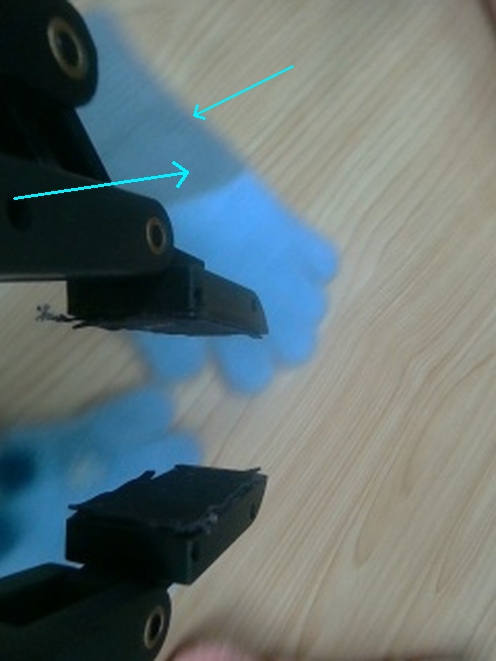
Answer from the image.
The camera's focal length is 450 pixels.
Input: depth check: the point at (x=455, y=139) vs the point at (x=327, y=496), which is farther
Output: point at (x=455, y=139)
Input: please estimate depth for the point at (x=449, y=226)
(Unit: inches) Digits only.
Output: 9.3
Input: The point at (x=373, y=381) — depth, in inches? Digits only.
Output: 8.4
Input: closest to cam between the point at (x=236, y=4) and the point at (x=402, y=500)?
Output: point at (x=236, y=4)
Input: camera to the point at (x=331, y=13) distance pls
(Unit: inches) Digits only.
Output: 7.8
